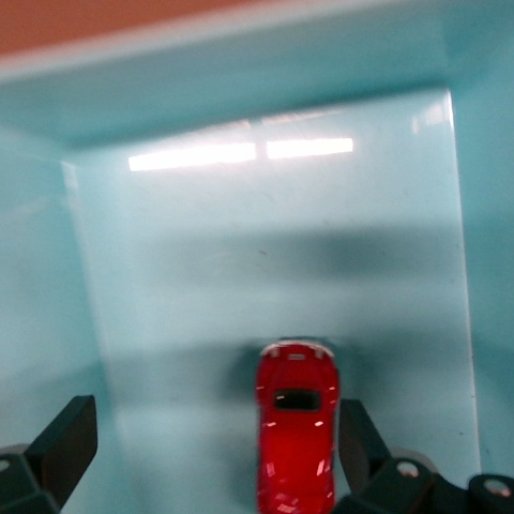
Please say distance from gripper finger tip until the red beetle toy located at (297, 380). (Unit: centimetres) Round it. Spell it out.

five centimetres

